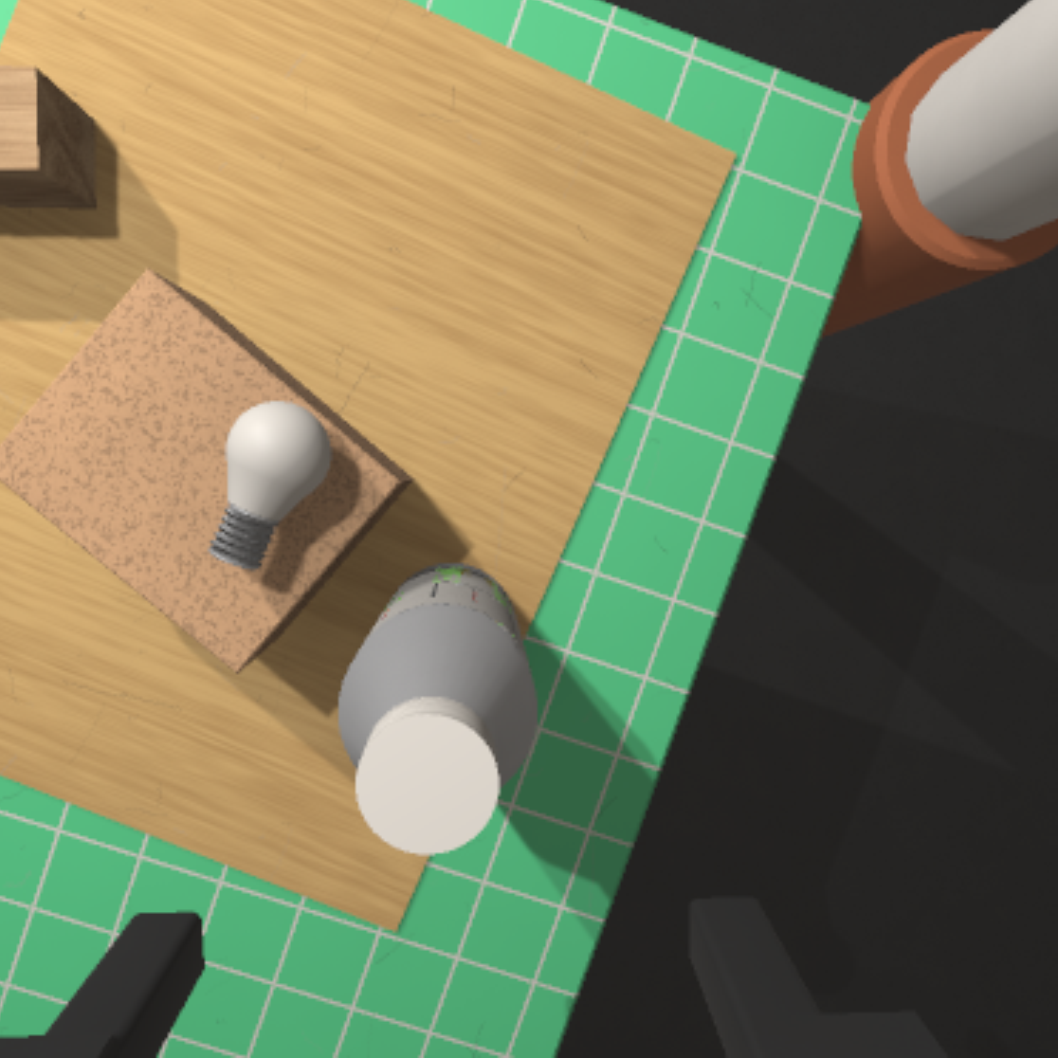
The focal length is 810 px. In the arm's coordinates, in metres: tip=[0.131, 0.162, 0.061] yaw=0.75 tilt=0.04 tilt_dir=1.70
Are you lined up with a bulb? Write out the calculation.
Bulb: at (268, 476)
Going straight down, the gripper lands at: (452, 837)
Gap right in the image ≈ -0.054 m
Gap up in the image ≈ 0.077 m
Image right, in the arm's axes = (cos(yaw), sin(yaw)) = (cos(0.75), sin(0.75)) = (0.732, 0.682)
Image up, in the arm's axes = (-sin(yaw), cos(yaw)) = (-0.682, 0.732)
Move = gap right × image right + gap up × image up = -0.054 × (0.732, 0.682) + 0.077 × (-0.682, 0.732) = (-0.092, 0.020) m
New position = tip + move = (0.131, 0.162) + (-0.092, 0.020) = (0.039, 0.182) m
Length of the move = √((-0.092)² + 0.020²) = 0.094 m
Lined up (within 0.02 m)? 0.094 ≥ 0.02, so no
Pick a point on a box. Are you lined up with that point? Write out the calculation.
Box: at (166, 470)
Going straight down, the gripper lands at: (452, 837)
Gap right in the image ≈ -0.095 m
Gap up in the image ≈ 0.079 m
Image right, in the arm's axes = (cos(yaw), sin(yaw)) = (cos(0.75), sin(0.75)) = (0.732, 0.682)
Image up, in the arm's axes = (-sin(yaw), cos(yaw)) = (-0.682, 0.732)
Move = gap right × image right + gap up × image up = -0.095 × (0.732, 0.682) + 0.079 × (-0.682, 0.732) = (-0.123, -0.007) m
New position = tip + move = (0.131, 0.162) + (-0.123, -0.007) = (0.008, 0.155) m
Length of the move = √((-0.123)² + (-0.007)²) = 0.123 m
Lined up (within 0.02 m)? 0.123 ≥ 0.02, so no
